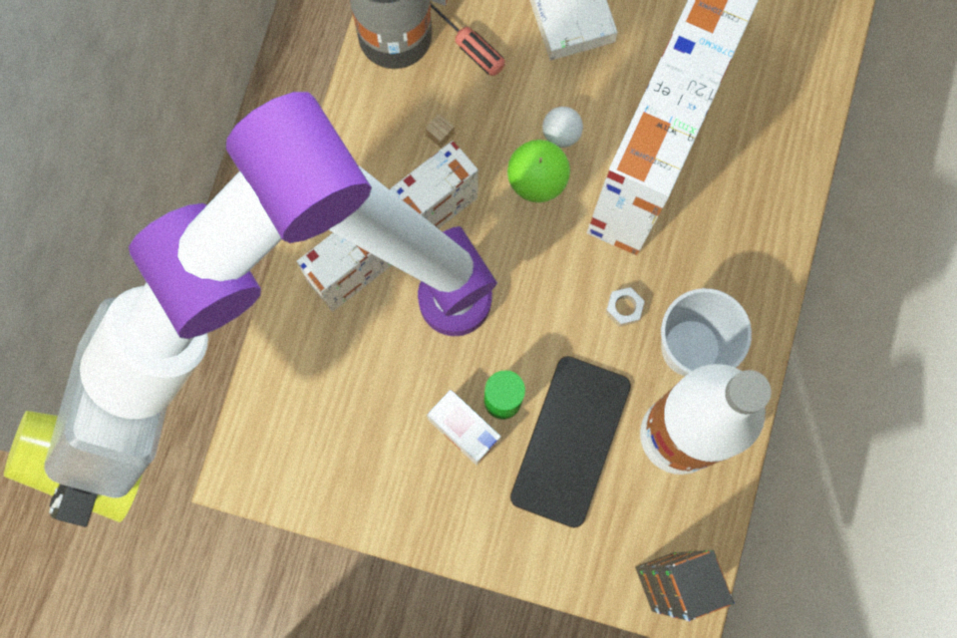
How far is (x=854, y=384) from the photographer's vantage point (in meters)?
1.625

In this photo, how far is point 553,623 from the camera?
199.0 centimetres

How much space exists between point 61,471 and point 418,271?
288mm

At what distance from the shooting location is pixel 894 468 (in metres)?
1.365

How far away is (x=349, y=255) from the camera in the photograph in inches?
44.24

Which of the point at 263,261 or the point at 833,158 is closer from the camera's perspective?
the point at 833,158

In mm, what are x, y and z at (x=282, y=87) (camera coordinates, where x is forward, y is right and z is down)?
(2164, -341, -404)

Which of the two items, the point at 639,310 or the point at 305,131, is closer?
the point at 305,131

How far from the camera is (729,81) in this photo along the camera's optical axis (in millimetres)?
1256

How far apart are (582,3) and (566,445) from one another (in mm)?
441

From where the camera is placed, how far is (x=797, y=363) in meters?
2.001

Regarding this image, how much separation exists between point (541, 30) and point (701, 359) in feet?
1.207

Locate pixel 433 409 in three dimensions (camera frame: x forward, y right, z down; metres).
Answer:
(1.142, -0.042, 0.083)

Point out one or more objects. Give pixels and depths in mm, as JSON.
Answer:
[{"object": "cup", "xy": [705, 331], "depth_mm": 1202}, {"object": "box", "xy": [685, 584], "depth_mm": 962}]

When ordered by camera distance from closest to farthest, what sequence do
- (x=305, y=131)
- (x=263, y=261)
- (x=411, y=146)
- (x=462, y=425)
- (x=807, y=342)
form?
(x=305, y=131) < (x=462, y=425) < (x=411, y=146) < (x=807, y=342) < (x=263, y=261)

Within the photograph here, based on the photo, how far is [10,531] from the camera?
6.600 ft

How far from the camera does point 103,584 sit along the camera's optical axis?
6.550ft

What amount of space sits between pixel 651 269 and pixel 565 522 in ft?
0.856
